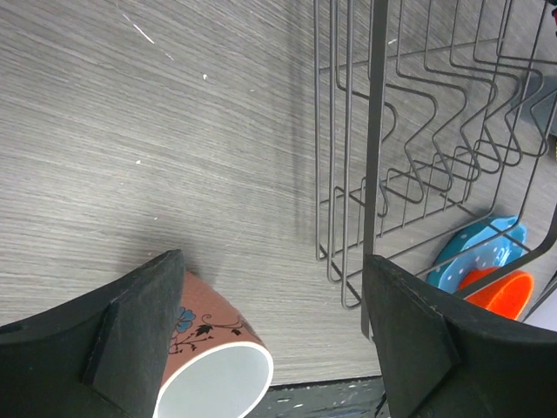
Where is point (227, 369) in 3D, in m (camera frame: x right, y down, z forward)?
(-0.036, 0.115, 0.268)

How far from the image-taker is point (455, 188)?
45.2cm

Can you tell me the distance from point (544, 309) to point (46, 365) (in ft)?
3.152

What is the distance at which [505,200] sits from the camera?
0.523 metres

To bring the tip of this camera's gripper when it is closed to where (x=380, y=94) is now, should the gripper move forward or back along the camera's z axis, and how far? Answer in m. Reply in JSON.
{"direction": "forward", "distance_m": 0.041}

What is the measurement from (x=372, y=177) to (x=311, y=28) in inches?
5.26

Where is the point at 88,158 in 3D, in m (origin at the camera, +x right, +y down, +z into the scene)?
(-0.121, -0.033, 0.239)

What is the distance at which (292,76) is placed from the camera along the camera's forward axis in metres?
0.285

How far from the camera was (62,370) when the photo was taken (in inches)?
2.58

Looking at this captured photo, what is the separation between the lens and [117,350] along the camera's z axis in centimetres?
8.8

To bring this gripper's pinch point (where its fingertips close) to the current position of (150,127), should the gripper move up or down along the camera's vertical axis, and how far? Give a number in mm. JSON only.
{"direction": "up", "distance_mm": 73}

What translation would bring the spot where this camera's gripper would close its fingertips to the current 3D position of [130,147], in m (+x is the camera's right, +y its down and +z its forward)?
(-0.095, -0.059, 0.099)

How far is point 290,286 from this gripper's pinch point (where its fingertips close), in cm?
24.0

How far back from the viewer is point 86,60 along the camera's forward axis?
21.6cm

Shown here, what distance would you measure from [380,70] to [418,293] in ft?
0.422

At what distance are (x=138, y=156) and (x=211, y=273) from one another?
0.122m

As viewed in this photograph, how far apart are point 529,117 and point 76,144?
48.1 cm

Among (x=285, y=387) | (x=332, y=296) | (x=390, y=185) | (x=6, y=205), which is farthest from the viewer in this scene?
(x=285, y=387)

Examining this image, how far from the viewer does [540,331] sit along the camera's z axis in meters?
0.068

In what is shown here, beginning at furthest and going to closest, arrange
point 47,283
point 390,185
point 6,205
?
point 390,185
point 47,283
point 6,205

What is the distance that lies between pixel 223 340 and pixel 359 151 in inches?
8.38

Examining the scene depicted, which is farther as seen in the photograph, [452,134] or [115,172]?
[452,134]

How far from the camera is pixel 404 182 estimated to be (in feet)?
1.313

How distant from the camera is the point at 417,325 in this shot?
0.091m

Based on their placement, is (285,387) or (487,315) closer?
(487,315)

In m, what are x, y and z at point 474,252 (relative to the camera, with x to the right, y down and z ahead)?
(0.276, 0.060, 0.525)

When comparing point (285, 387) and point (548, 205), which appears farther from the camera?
point (548, 205)
